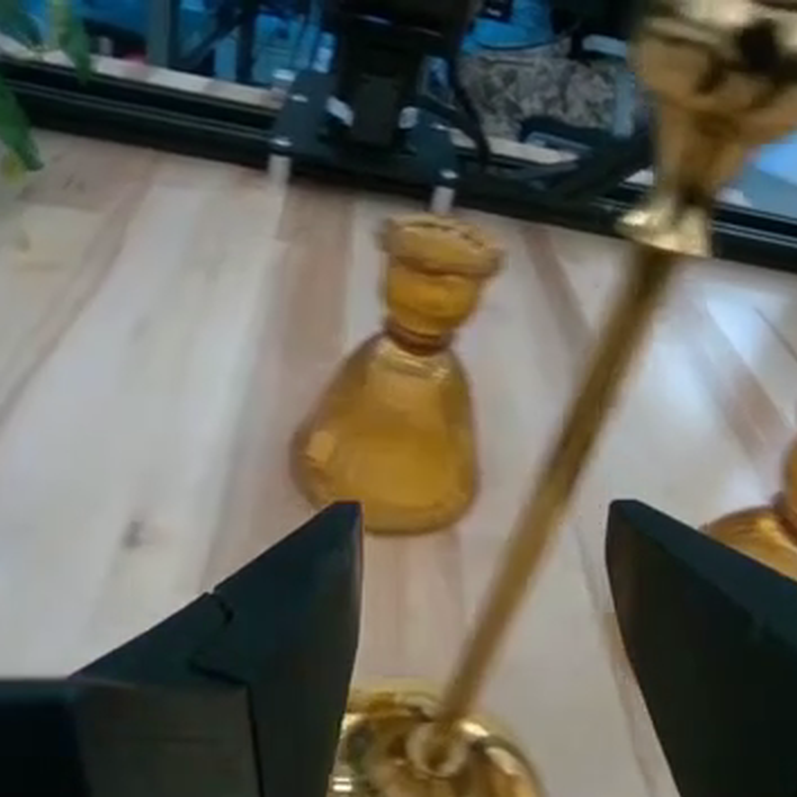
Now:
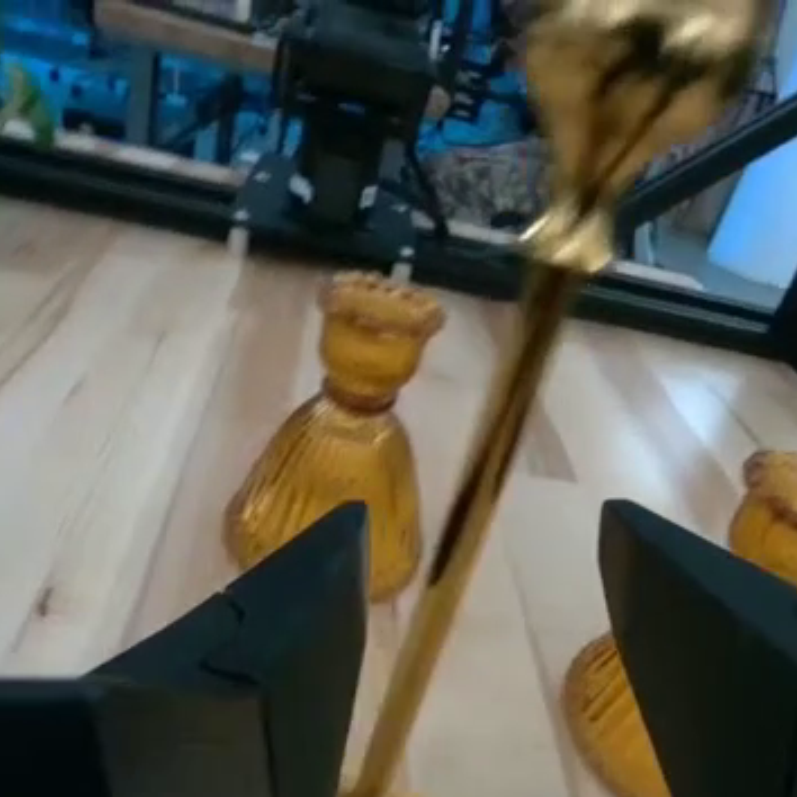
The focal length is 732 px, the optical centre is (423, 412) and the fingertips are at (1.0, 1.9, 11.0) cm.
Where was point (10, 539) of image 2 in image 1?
[95, 476]
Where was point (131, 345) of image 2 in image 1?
[185, 280]
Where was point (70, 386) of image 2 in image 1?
[133, 323]
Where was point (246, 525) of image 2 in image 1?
[312, 460]
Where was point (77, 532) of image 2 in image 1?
[155, 467]
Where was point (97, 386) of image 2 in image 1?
[159, 322]
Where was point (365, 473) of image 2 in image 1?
[425, 409]
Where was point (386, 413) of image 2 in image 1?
[445, 350]
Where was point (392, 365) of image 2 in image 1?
[455, 307]
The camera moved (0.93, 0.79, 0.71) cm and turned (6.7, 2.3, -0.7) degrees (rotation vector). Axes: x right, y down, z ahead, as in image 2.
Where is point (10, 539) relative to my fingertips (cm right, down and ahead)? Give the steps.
Same point in image 1: (95, 476)
Lens distortion: small
Corrected for the turn = (95, 476) rotated by (-6.7, -2.3, 0.7) degrees = (52, 561)
Parallax in x = 52 - 10 = 42 px
Pixels from centre = 52 - 423 = -371 px
Depth = (focal length · move right - pixels from centre · move ahead) / parallax = (732 · 0.93 - (-371) · 0.71) / 42 = (680.76 - (-263.41)) / 42 = 944.17 / 42 = 22.5 cm
Right of the camera = (x - centre x) · depth / focal length = (10 - 423) · 22.5 / 732 = -12.7 cm
Down from the camera = (y - centre y) · depth / focal length = (539 - 412) · 22.5 / 732 = 3.9 cm
Offset = (right, down, depth) - fingertips = (-12.7, 3.9, 22.5) - (1.0, 1.9, 11.0) = (-13.7, 2.0, 11.5) cm
Between the fingers? no
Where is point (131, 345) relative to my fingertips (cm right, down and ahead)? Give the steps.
Same point in image 1: (185, 280)
Lens distortion: small
Corrected for the turn = (185, 280) rotated by (-6.7, -2.3, 0.7) degrees = (157, 363)
Parallax in x = 157 - 131 = 26 px
Pixels from centre = 157 - 423 = -266 px
Depth = (focal length · move right - pixels from centre · move ahead) / parallax = (732 · 0.93 - (-266) · 0.71) / 26 = (680.76 - (-188.86)) / 26 = 869.62 / 26 = 33.4 cm
Right of the camera = (x - centre x) · depth / focal length = (131 - 423) · 33.4 / 732 = -13.3 cm
Down from the camera = (y - centre y) · depth / focal length = (345 - 412) · 33.4 / 732 = -3.1 cm
Offset = (right, down, depth) - fingertips = (-13.3, -3.1, 33.4) - (1.0, 1.9, 11.0) = (-14.3, -5.0, 22.4) cm
Between the fingers? no
